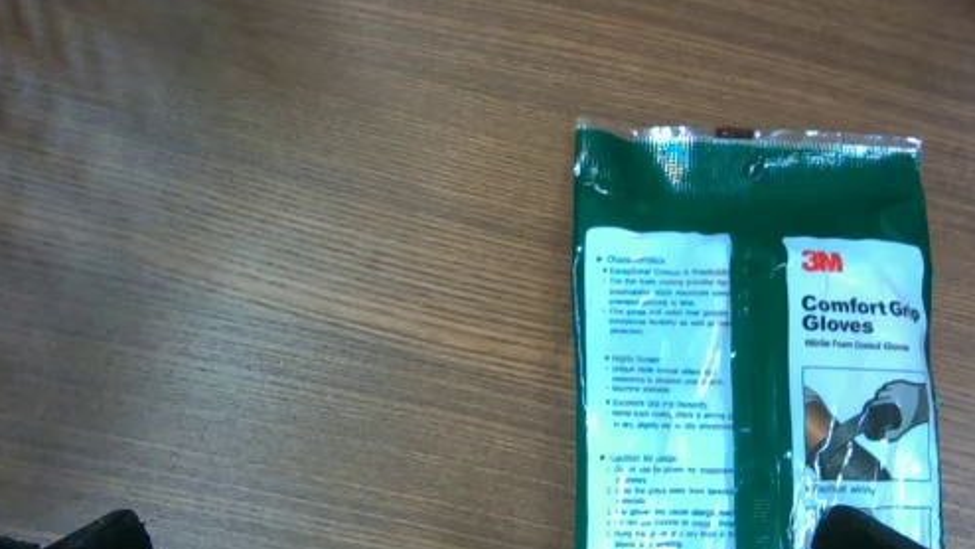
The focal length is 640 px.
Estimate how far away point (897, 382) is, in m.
0.227
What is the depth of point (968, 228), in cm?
24.8
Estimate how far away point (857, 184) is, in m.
0.243
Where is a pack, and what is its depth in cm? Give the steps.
Position in the image: (754, 269)
Endpoints: (579, 397), (935, 395)
Size in the image = √((935 - 579)² + (397 - 395)²) = 356 px
Physical size ≈ 12.9 cm
Distance from the camera = focal length · physical size / size in the image = 640 · 12.9 / 356 = 23.2 cm
